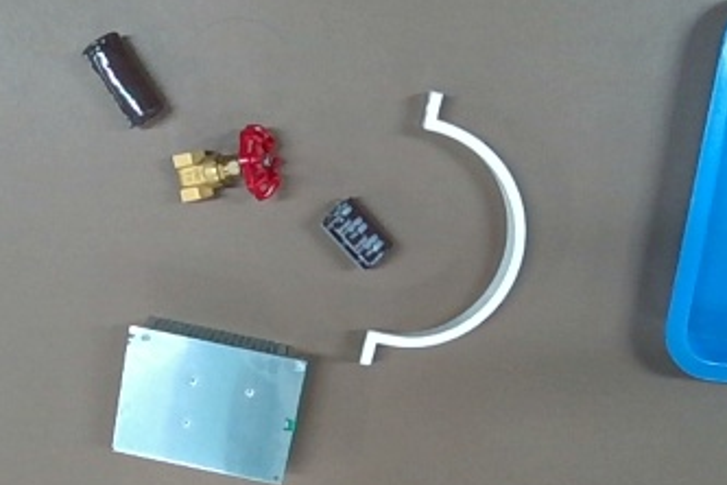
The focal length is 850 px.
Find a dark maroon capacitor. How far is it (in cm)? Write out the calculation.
Location: (110, 53)
Opposite edges: (99, 38), (152, 118)
Size in the image = sqrt((152 - 99)**2 + (118 - 38)**2) = 96 px
Actual size ~ 6.4 cm
Depth = focal length * actual size / size in the image = 850 * 6.4 / 96 = 56.7 cm
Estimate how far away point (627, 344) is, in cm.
62.1
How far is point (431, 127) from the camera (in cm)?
58.1
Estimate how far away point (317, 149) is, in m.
0.607
